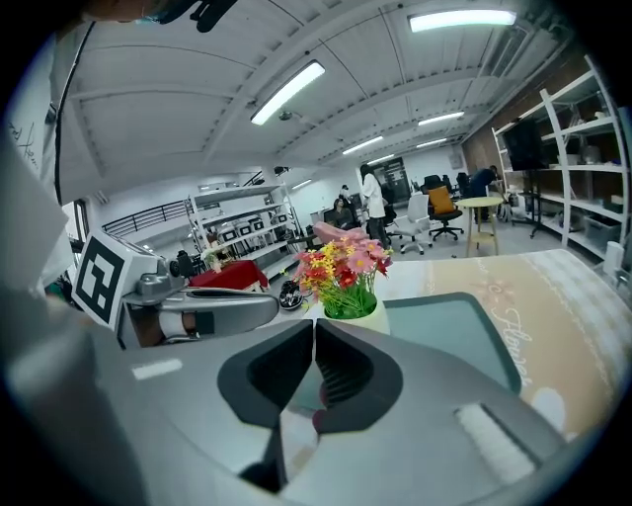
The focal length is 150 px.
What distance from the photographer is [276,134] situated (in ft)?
9.127

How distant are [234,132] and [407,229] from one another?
3502 millimetres

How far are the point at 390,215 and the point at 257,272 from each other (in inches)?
103.99

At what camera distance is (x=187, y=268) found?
2.422 meters

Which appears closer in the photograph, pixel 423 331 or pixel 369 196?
pixel 423 331

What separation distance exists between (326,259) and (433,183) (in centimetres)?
333.4

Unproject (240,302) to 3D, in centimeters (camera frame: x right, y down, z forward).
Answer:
(-6.4, 4.6, 11.4)

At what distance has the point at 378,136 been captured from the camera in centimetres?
327.9

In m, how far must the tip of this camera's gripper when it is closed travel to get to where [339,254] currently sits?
0.146

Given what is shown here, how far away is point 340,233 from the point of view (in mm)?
2020

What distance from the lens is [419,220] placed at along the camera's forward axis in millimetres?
1908

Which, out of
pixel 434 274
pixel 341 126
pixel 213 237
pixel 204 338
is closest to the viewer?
pixel 204 338

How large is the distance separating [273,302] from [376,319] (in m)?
0.167

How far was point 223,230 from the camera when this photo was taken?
2.295m

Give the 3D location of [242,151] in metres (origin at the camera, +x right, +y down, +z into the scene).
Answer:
(-1.735, -2.260, 2.952)

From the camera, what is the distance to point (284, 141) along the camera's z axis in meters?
3.191

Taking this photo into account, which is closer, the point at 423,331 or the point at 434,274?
the point at 423,331

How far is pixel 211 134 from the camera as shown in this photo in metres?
1.891

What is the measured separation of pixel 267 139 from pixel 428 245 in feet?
12.825

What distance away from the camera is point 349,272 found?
8.39 inches

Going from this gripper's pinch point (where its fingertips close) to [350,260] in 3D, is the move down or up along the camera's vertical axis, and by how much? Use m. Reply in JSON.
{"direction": "up", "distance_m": 0.037}

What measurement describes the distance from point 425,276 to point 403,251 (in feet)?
7.280

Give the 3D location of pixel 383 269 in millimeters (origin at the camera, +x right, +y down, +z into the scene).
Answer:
(93, 30, 197)

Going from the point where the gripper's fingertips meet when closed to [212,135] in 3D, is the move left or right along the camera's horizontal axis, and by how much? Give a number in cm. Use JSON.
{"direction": "left", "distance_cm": 174.9}

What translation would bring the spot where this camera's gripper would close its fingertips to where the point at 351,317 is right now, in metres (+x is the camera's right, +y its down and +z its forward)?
(0.061, 0.057, 0.114)

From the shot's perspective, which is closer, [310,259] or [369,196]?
[310,259]

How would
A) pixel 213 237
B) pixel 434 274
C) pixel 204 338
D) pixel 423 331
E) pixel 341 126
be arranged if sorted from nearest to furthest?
pixel 204 338
pixel 423 331
pixel 434 274
pixel 213 237
pixel 341 126
